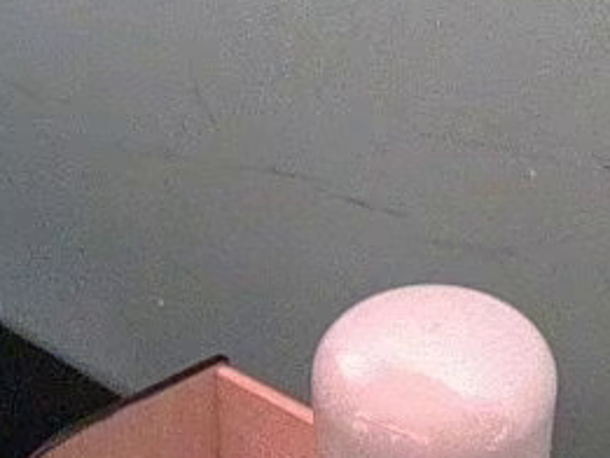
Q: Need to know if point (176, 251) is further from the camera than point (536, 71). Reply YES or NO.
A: YES.
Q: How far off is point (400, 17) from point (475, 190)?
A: 7.5 cm.
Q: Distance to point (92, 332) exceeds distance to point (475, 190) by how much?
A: 25.0 cm.
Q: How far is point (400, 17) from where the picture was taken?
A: 36.4 cm.
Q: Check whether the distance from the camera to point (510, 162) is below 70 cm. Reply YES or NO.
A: YES.
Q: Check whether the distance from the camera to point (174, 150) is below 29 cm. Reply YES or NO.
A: NO.
